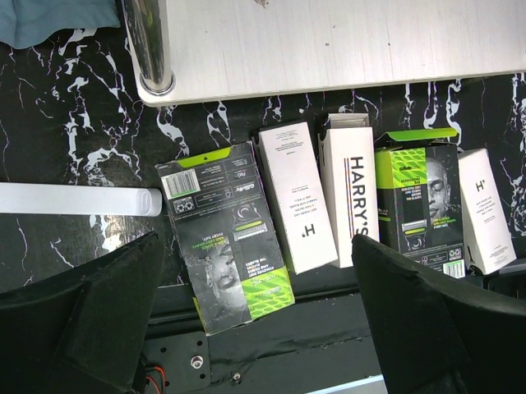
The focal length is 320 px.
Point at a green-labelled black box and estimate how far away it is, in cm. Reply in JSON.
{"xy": [417, 164], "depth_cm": 37.5}
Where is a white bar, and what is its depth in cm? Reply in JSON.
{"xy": [19, 197], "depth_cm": 30.4}
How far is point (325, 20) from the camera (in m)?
0.328
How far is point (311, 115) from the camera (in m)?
0.398
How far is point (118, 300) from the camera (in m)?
0.101
